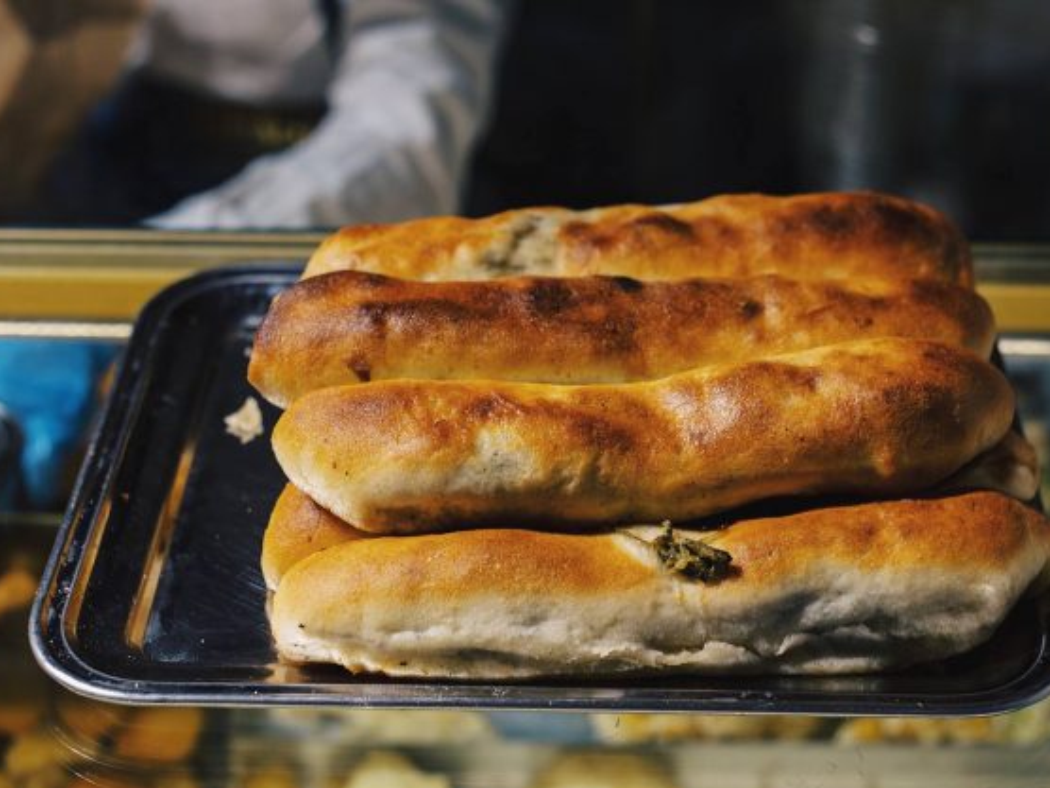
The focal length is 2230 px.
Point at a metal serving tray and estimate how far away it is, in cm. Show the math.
Location: (210, 592)
Endpoints: (74, 501), (1049, 690)
Apparent size = √((1049 − 74)² + (690 − 501)²) = 993 px
Real size ≈ 28.0 cm
Depth = focal length × real size / apparent size = 2230 × 28.0 / 993 = 62.9 cm
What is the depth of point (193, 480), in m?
0.670
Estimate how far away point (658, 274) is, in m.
0.669
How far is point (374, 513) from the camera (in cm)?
60.4
